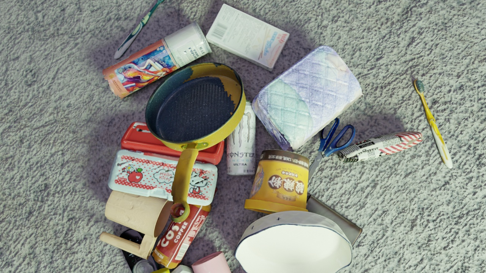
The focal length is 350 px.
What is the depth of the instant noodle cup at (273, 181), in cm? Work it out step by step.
Edges: (245, 199), (306, 199)
True span ≈ 11.6 cm
Span in pixels = 306 - 245 = 61 px
Distance from the camera = focal length · true span / span in pixels = 350 · 11.6 / 61 = 66.6 cm
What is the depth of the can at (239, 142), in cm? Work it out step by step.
Edges: (246, 100), (245, 175)
True span ≈ 14.9 cm
Span in pixels = √((246 - 245)² + (175 - 100)²) = 75 px
Distance from the camera = focal length · true span / span in pixels = 350 · 14.9 / 75 = 69.5 cm
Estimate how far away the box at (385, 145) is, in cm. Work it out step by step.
Edges: (338, 157), (422, 136)
True span ≈ 16.9 cm
Span in pixels = √((422 - 338)² + (157 - 136)²) = 87 px
Distance from the camera = focal length · true span / span in pixels = 350 · 16.9 / 87 = 68.0 cm
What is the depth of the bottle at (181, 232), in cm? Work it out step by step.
Edges: (197, 204), (161, 265)
True span ≈ 13.7 cm
Span in pixels = √((197 - 161)² + (265 - 204)²) = 71 px
Distance from the camera = focal length · true span / span in pixels = 350 · 13.7 / 71 = 67.5 cm
